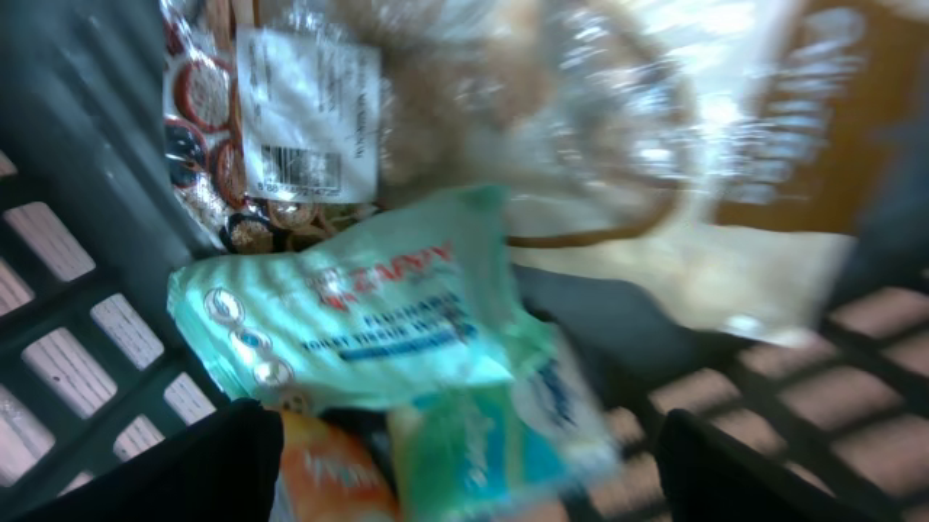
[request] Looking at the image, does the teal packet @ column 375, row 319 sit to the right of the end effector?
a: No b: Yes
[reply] a
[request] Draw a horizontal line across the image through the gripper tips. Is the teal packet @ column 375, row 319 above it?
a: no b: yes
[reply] b
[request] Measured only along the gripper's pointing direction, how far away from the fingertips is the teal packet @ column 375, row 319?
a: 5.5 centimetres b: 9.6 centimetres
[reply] a
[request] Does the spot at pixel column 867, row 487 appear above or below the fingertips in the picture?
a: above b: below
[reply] b
